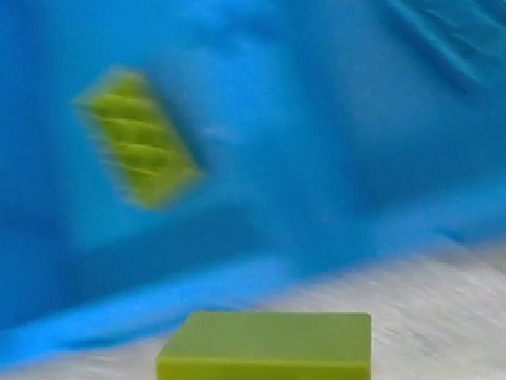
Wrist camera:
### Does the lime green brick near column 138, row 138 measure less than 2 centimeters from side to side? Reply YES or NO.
NO.

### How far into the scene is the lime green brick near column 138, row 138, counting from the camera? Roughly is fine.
Estimated at 27 centimeters.

